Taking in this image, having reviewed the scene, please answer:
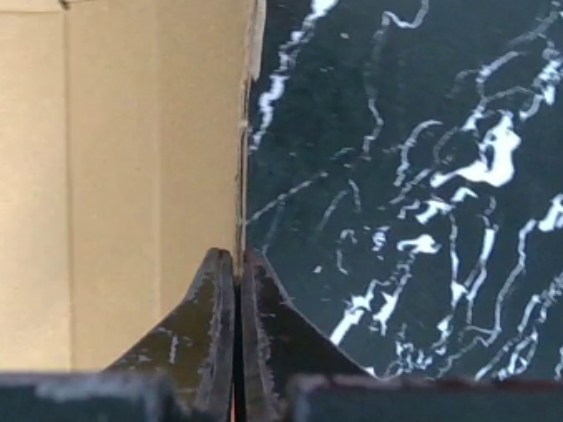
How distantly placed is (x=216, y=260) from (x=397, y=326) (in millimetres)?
234

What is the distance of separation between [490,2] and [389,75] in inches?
2.71

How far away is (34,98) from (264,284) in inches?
7.20

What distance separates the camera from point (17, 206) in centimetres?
26.4

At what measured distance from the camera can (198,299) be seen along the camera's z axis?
0.357ft

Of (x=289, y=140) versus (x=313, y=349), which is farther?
(x=289, y=140)

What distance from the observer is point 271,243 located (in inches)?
12.65

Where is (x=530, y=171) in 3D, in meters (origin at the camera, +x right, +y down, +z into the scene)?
(0.136, -0.022, 0.362)

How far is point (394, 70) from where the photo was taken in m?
0.328

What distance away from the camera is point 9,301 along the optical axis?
26.8 cm

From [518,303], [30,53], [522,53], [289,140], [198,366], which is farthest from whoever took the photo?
[518,303]

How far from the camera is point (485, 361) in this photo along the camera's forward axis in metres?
0.372

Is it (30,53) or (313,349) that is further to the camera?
(30,53)

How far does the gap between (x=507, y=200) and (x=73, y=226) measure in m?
0.229

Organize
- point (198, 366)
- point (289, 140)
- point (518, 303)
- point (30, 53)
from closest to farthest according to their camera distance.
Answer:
1. point (198, 366)
2. point (30, 53)
3. point (289, 140)
4. point (518, 303)

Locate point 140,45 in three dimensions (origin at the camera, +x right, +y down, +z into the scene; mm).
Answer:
(-57, -66, 257)

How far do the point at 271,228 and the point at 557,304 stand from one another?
7.06 inches

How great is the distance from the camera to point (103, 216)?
0.266 metres

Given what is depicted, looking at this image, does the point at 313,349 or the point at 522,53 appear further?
the point at 522,53

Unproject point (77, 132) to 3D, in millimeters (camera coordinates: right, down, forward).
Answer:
(-84, -33, 263)

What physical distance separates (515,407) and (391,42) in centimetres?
30.8

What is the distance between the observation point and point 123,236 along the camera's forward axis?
0.874 feet

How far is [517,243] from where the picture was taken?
1.202 ft
